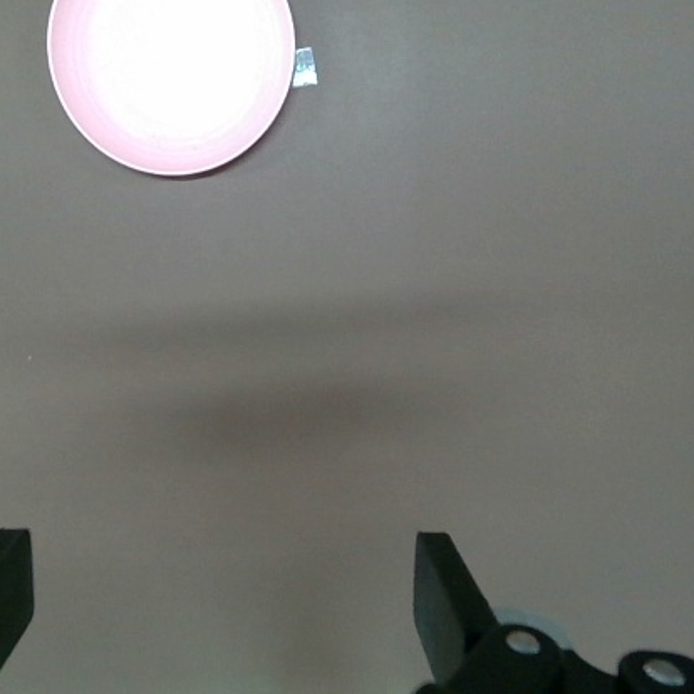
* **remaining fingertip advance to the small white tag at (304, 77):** 39.1 cm.
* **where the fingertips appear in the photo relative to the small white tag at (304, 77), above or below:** Below.
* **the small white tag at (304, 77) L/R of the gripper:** Right.
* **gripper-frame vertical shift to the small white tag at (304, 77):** 21.1 cm up.
